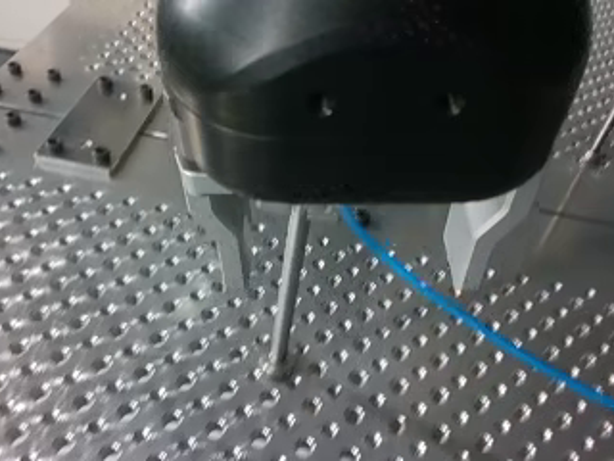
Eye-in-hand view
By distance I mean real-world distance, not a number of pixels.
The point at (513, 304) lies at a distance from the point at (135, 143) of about 26.2 cm.
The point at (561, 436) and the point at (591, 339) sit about 7.0 cm from each other.
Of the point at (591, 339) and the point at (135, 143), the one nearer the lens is the point at (591, 339).
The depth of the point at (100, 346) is 28.0 cm.
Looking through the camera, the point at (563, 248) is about 37.1 cm away.
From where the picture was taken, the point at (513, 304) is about 33.2 cm away.
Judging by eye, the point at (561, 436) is 27.4 cm from the camera.
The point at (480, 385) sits 29.0 cm from the camera.
